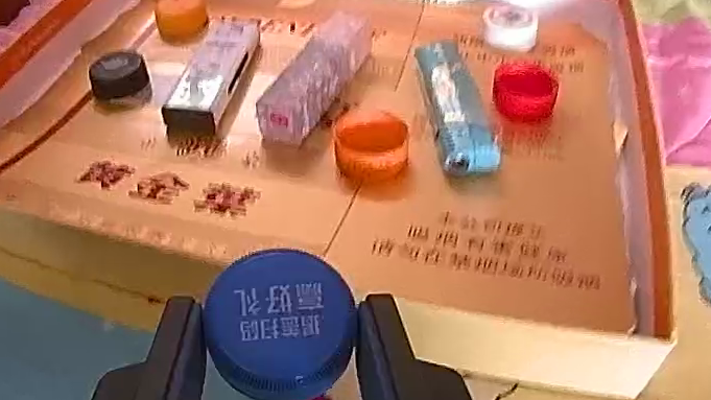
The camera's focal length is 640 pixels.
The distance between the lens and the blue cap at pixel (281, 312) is 11.6cm.
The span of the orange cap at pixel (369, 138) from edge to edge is 3.0cm.
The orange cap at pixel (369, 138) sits 26.0cm from the camera.
